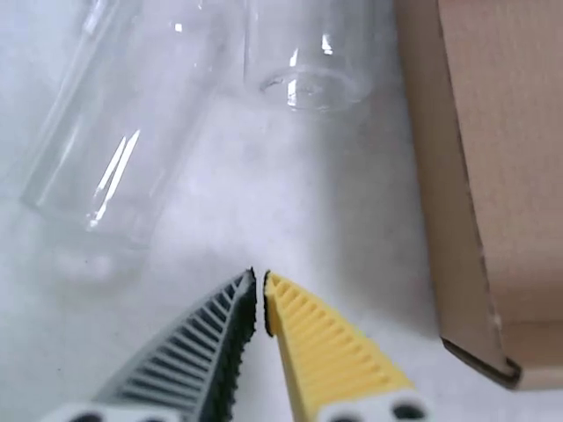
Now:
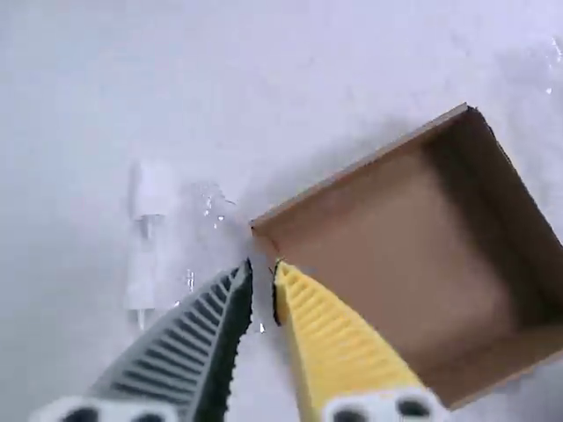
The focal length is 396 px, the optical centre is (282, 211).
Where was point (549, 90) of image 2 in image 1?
out of view
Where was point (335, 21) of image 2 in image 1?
out of view
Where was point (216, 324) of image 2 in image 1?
on the gripper
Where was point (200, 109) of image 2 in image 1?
out of view
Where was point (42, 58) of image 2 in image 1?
out of view
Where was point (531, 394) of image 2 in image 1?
out of view
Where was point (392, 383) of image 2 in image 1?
on the gripper
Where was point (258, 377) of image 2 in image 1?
[263, 188]
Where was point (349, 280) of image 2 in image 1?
[515, 77]
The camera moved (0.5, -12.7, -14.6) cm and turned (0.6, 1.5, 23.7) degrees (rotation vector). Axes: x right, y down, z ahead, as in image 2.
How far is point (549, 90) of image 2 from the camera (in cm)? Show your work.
In image 1: out of view, so can't triangulate
Depth by eye ≈ 28.9 cm
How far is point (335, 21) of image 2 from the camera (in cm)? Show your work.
In image 1: out of view, so can't triangulate
Depth by eye ≈ 30.8 cm
